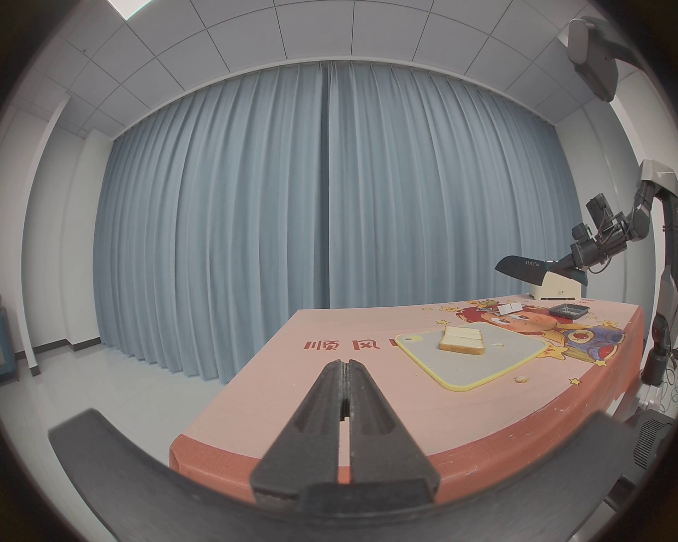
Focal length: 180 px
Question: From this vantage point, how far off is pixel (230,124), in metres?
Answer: 1.147 metres

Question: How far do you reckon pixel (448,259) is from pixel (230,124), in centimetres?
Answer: 203.3 centimetres

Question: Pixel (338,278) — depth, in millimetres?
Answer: 1144 millimetres

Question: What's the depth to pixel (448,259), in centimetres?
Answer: 115.0 centimetres

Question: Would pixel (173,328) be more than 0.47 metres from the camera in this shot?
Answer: Yes

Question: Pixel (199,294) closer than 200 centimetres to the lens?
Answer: Yes

